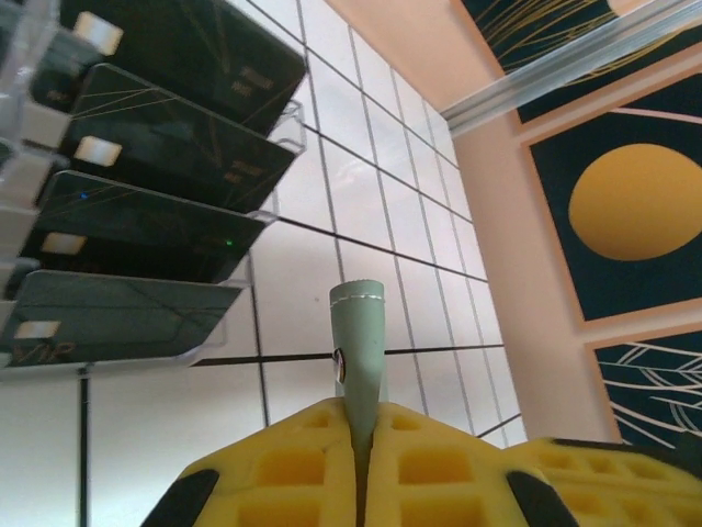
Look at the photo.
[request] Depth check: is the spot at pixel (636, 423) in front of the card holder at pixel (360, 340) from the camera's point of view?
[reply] No
